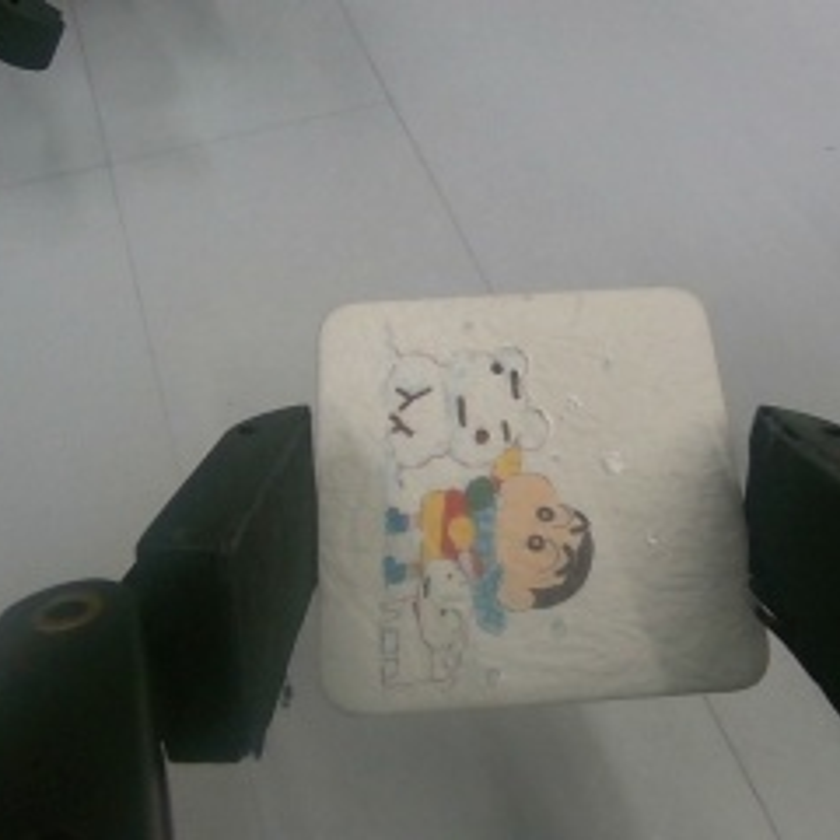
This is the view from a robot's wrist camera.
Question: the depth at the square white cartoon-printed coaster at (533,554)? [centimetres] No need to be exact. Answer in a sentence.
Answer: The square white cartoon-printed coaster at (533,554) appears at a camera distance of 9 cm.

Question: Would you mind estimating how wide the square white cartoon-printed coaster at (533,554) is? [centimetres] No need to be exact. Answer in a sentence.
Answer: Measured across, the square white cartoon-printed coaster at (533,554) comes to 5 cm.

